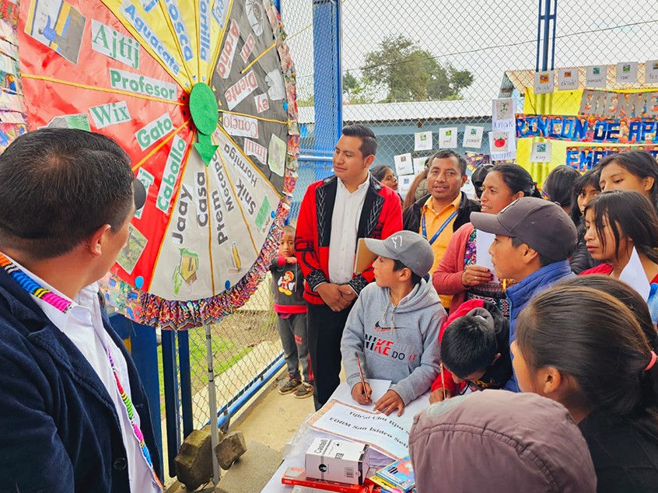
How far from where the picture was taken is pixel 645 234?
200 cm

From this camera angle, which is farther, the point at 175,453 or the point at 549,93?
the point at 549,93

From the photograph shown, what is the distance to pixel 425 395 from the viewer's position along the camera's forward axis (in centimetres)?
210

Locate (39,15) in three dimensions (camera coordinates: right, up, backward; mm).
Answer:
(-778, 619, -1296)

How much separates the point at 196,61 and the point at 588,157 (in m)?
4.85

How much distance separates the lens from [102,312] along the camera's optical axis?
1242mm

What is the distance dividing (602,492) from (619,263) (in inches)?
49.4

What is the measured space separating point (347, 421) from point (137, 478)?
822mm

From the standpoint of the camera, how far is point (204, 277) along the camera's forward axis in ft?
6.79

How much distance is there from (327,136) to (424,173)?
141 cm

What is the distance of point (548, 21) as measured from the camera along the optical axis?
529 cm

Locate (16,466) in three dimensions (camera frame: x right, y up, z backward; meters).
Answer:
(-0.53, -0.38, -0.83)

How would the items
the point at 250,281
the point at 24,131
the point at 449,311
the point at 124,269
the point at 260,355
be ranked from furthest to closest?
the point at 260,355
the point at 449,311
the point at 250,281
the point at 124,269
the point at 24,131

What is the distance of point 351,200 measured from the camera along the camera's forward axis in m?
2.88

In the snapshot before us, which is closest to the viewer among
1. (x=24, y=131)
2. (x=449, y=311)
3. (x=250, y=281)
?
(x=24, y=131)

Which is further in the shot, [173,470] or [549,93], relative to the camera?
[549,93]

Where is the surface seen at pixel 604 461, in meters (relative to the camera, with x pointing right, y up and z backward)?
(0.61, -0.48, -1.08)

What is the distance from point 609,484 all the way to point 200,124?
70.9 inches

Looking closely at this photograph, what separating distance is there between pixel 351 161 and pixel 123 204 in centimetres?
191

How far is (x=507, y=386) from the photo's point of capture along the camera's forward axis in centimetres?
189

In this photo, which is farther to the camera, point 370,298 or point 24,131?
point 370,298

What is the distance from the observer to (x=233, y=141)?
228 centimetres

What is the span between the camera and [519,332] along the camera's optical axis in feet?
4.17
